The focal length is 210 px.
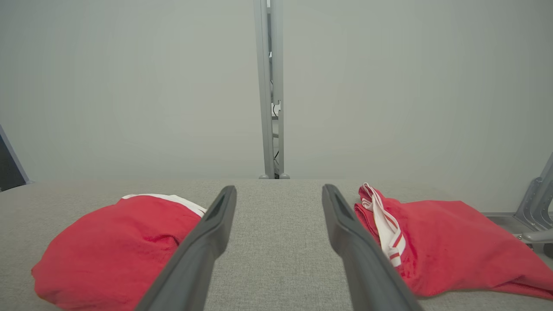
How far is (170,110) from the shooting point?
0.699 metres

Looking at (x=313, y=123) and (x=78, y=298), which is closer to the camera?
(x=78, y=298)

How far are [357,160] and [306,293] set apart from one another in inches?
23.90

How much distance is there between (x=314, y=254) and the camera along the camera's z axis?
246 mm

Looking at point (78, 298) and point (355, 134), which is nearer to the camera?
point (78, 298)

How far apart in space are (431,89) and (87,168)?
1.201 m

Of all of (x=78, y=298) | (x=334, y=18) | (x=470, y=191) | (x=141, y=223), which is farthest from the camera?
(x=470, y=191)

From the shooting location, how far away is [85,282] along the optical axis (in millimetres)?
195

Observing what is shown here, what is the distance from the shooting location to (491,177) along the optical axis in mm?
704

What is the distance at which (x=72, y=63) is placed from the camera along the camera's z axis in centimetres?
64.1

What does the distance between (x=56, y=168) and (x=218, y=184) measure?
0.774m

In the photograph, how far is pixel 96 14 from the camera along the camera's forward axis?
59.5cm

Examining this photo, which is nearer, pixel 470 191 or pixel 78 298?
pixel 78 298

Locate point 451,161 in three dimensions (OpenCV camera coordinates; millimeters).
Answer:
(589, -37, 699)

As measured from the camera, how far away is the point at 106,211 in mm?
276

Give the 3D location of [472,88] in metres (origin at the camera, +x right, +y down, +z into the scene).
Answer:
(0.589, -0.252, 0.613)

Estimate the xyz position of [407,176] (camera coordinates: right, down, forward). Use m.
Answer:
(0.458, 0.014, 0.734)

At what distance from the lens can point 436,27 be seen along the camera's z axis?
566mm

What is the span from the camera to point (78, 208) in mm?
396

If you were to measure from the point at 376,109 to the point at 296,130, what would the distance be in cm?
26.1

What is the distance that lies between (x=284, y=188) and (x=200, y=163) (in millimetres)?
444

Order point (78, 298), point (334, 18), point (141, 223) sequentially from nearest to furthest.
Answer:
point (78, 298), point (141, 223), point (334, 18)

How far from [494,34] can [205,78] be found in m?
0.844
